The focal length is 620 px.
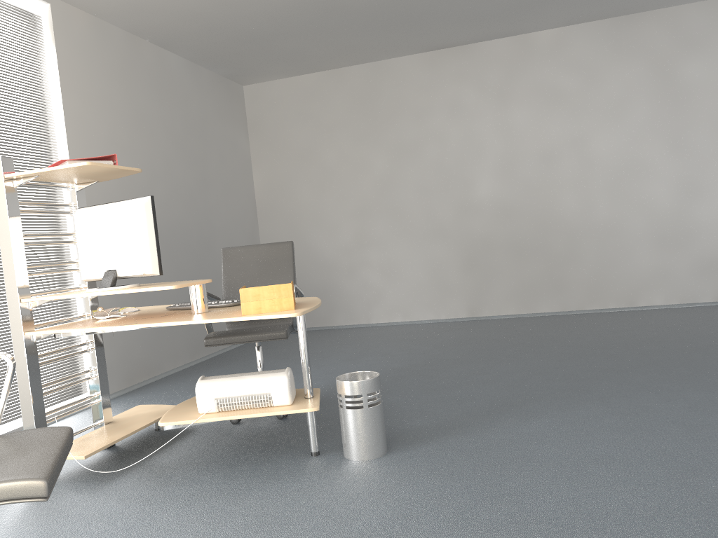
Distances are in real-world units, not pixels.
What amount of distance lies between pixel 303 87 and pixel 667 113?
392 centimetres

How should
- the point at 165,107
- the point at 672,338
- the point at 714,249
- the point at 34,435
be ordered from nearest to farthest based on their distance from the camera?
the point at 34,435 < the point at 672,338 < the point at 165,107 < the point at 714,249

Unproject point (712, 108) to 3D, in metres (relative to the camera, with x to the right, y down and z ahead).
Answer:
(3.48, -1.58, 6.12)

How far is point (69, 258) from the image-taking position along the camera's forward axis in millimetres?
4546

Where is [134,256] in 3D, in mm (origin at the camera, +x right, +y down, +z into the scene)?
(-1047, -61, 2907)

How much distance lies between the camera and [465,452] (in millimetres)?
2812

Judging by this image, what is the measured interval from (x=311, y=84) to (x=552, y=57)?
267 centimetres

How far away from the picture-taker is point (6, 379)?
1822mm

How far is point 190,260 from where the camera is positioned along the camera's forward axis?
19.7 feet

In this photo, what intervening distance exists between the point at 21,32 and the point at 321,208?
366cm

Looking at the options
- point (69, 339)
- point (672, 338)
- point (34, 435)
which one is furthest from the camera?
point (672, 338)

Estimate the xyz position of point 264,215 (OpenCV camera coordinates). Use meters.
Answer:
(-1.14, -0.65, 7.50)

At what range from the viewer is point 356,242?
7.21m

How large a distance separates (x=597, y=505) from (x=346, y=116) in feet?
18.6

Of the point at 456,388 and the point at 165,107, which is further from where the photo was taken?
the point at 165,107

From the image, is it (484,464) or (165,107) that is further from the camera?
(165,107)

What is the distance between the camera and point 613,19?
6303mm

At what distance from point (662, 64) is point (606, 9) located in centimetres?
80

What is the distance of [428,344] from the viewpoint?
566 cm

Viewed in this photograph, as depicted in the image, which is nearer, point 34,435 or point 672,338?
point 34,435

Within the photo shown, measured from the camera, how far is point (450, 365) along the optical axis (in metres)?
4.67

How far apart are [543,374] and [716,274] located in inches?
127

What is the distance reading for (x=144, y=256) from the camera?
289cm
